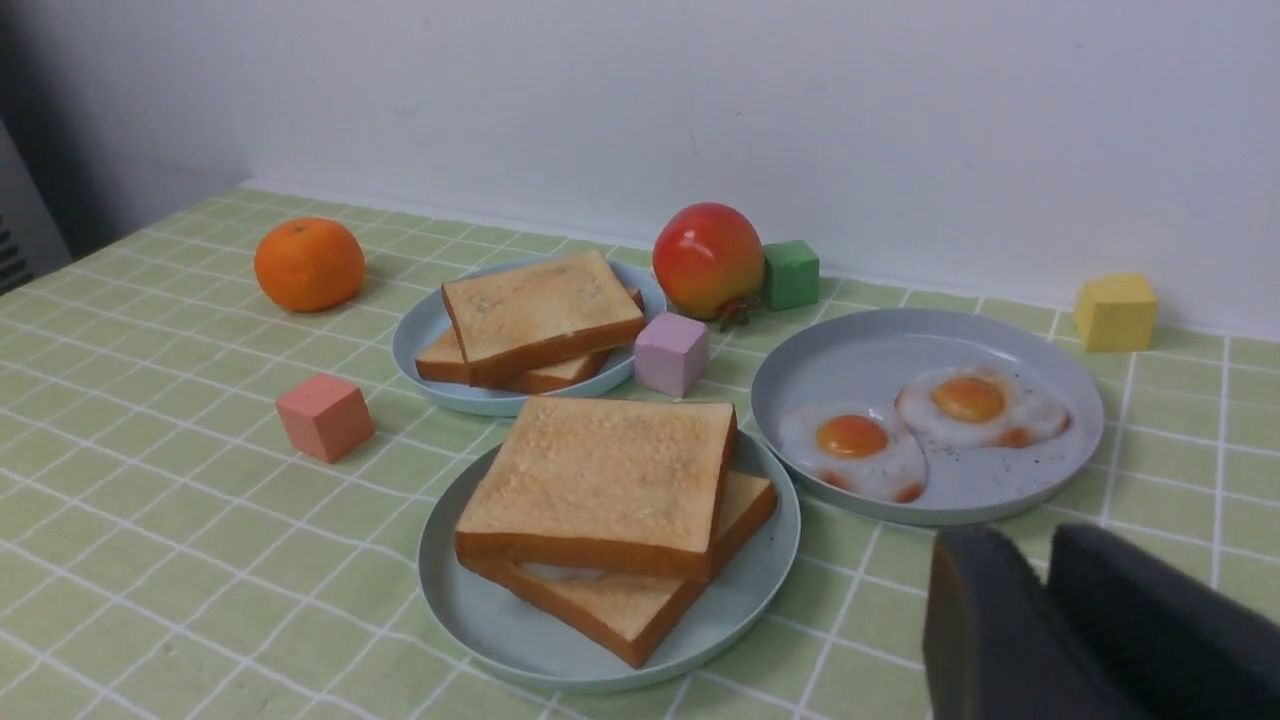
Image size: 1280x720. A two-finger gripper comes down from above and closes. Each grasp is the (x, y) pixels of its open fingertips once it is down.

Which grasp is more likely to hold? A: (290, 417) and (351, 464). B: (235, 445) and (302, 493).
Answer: A

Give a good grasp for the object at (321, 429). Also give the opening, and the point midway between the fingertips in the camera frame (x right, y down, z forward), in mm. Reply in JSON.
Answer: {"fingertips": [[276, 427], [387, 433]], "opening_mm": 79, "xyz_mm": [-205, 34, 568]}

